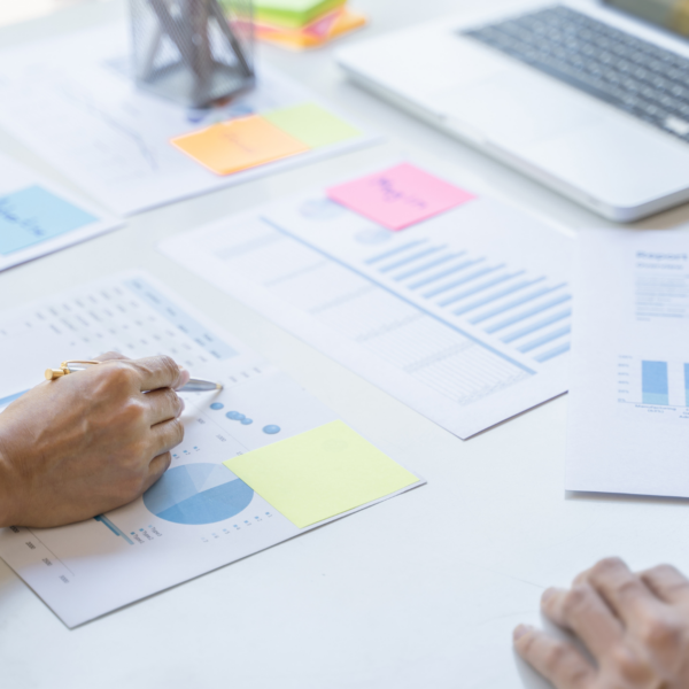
- The orange sticky note at <239, 145> vs the paper document at <409, 296>: is the first one farther from the camera? (Y/N)
- Y
- Depth to the pink sticky note at <399, 196>, please. Measure in centimeters.
- ~98.9cm
- Can you tell how far the green sticky note at <319, 474> is from the camera, in centimeters?
- ~75.0cm
- What distance separates the pen at <85, 365> from the camera, in centimeters?
- ~76.9cm
- Camera distance of pixel <68, 420>, in centimeters?
- ~73.9cm
- Can you tell me whether pixel <552, 47> or pixel <325, 241> is closer to the camera?
- pixel <325, 241>
- Say how far pixel <68, 420> is from the pink sticky note at <399, 196>. Measure in centimeters.
- ~34.5cm
- I want to know how far pixel <411, 585> is from the camera. Measure in centimeters.
- ~69.3cm
